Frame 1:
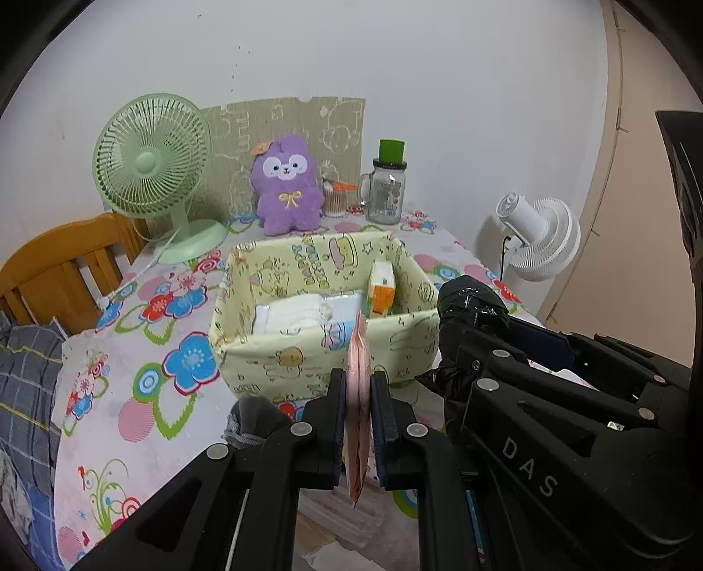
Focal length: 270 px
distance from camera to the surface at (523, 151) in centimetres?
66.2

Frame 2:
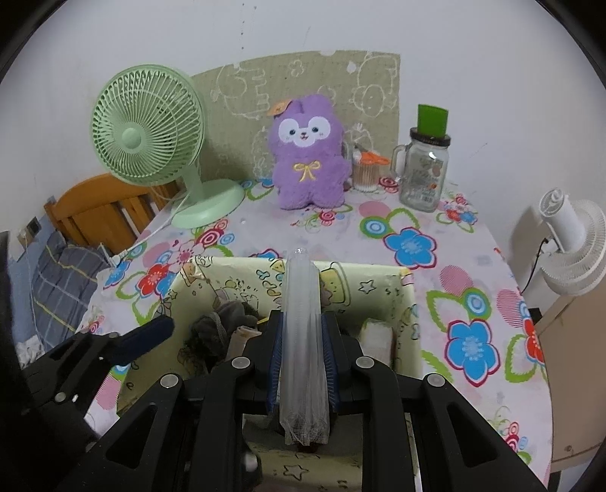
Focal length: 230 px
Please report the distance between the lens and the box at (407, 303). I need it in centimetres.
14.7

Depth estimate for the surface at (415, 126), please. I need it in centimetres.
38.3

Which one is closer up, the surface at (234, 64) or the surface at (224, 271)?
surface at (224, 271)

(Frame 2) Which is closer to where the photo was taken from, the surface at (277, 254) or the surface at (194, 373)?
surface at (194, 373)

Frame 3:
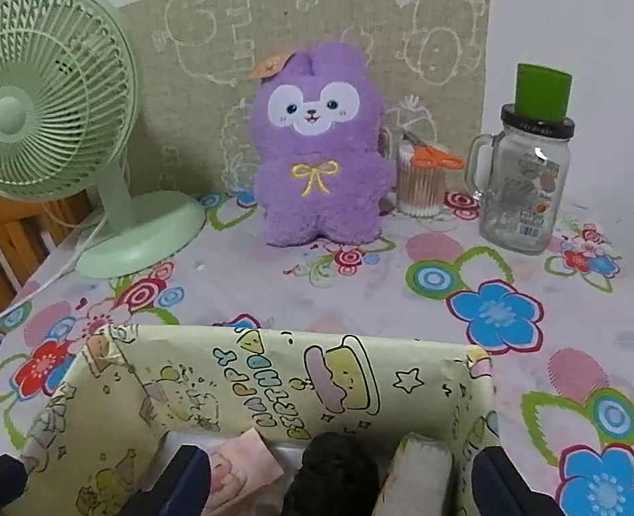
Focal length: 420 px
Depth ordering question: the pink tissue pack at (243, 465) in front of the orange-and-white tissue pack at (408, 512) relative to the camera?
Nope

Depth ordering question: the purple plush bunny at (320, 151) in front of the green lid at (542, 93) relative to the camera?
Nope

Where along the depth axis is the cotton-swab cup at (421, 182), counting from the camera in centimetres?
43.3

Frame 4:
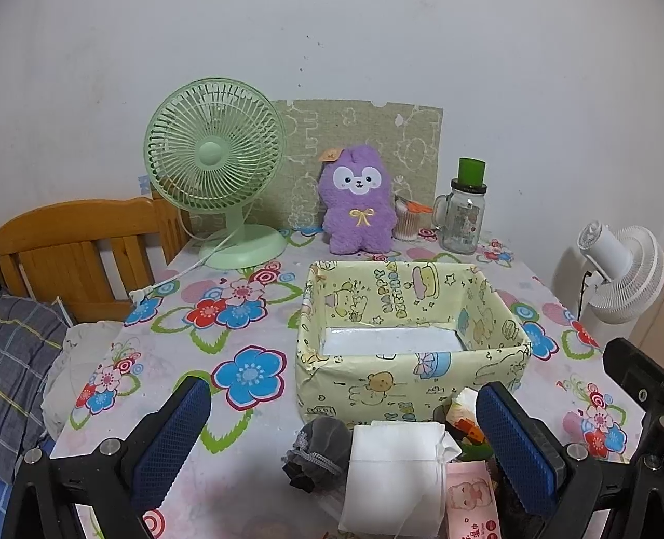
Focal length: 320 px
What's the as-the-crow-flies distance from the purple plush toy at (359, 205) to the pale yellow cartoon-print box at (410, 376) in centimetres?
39.9

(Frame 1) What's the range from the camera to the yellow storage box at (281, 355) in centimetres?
19.0

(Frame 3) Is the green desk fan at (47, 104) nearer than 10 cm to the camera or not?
Nope

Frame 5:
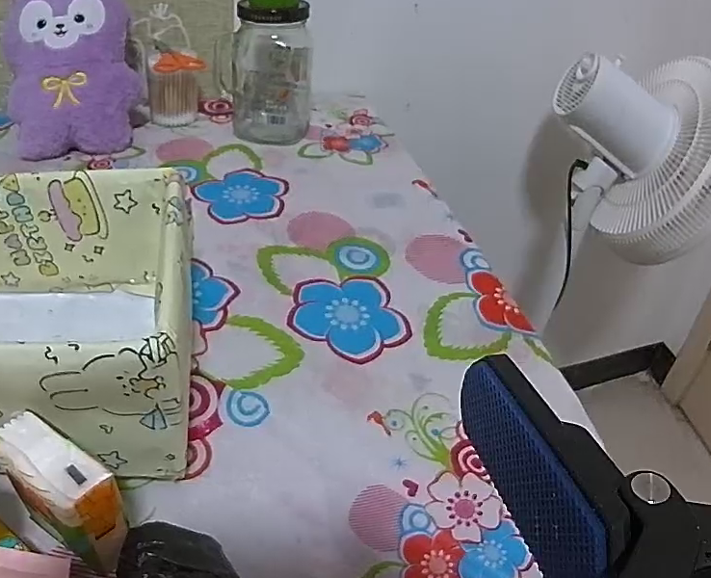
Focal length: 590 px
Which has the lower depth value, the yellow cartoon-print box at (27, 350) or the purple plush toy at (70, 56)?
yellow cartoon-print box

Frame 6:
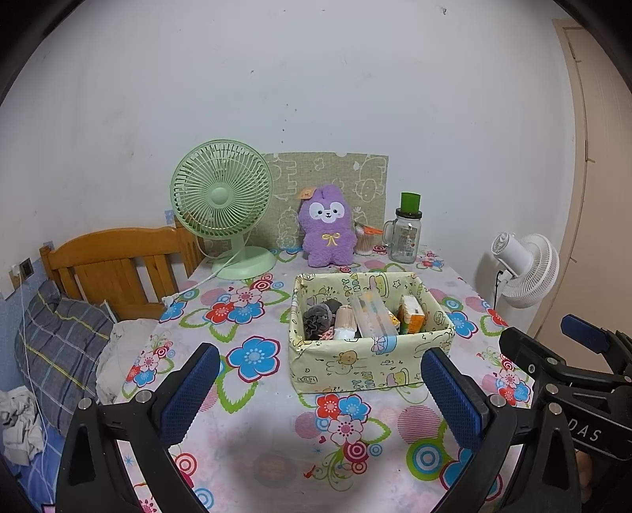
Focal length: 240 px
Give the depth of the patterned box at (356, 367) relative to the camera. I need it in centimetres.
25.7

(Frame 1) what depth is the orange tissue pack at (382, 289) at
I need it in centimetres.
26.7

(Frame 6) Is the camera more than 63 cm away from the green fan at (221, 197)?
Nope

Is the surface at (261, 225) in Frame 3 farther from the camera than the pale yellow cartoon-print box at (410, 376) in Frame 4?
Yep

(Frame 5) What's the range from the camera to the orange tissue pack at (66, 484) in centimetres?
19.4

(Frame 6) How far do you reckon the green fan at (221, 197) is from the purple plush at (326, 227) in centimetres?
26.8

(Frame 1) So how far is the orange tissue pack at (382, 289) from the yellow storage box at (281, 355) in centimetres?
12.3

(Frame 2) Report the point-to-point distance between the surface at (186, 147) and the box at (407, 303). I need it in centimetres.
34.8

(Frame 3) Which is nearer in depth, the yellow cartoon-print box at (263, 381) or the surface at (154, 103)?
yellow cartoon-print box at (263, 381)

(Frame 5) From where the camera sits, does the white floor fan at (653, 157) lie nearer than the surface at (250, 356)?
Nope

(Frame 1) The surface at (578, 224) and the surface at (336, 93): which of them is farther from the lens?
surface at (578, 224)

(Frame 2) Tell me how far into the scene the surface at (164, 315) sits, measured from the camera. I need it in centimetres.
14.4

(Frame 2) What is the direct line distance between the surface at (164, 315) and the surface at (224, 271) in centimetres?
7.0

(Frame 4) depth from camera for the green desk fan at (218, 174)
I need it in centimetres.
43.0

